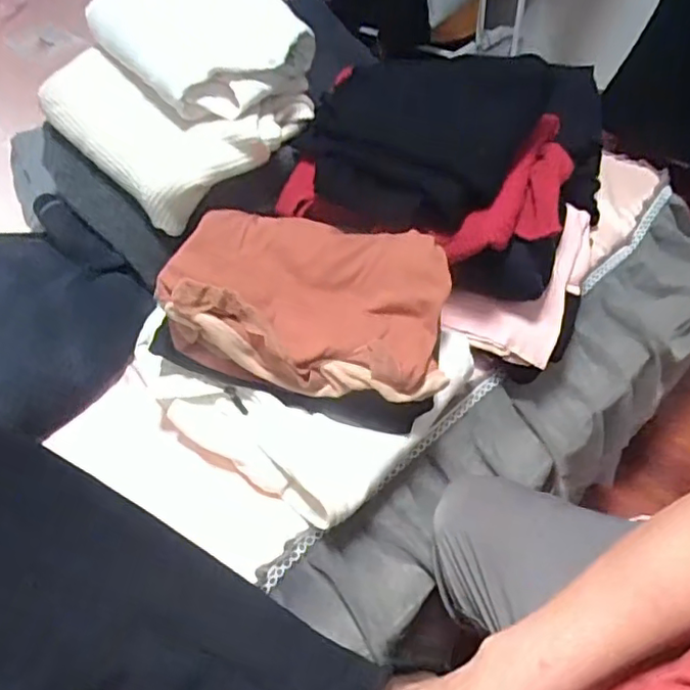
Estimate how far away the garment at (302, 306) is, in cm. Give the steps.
Opposite edges: (155, 290), (441, 323)
Physical size ≈ 29.8 cm
Size in the image = √((441 − 155)² + (323 − 290)²) = 288 px
Focal length ≈ 640 px
Depth = focal length × physical size ÷ size in the image = 640 × 29.8 ÷ 288 = 66.2 cm
